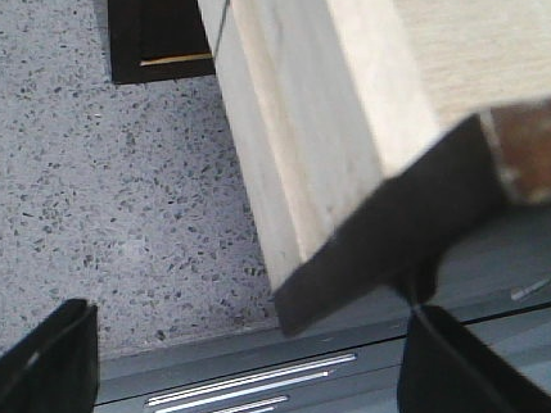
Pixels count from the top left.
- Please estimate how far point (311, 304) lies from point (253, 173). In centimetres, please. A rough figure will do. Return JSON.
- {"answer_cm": 3}
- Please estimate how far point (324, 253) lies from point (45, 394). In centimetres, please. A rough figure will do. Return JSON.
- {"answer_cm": 4}
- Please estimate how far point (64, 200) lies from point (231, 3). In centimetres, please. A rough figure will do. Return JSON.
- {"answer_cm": 14}
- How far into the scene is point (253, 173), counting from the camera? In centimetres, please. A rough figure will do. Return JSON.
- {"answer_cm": 13}
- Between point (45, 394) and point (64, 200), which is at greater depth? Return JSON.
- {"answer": "point (64, 200)"}
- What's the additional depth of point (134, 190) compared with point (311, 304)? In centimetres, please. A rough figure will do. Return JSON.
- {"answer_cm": 14}
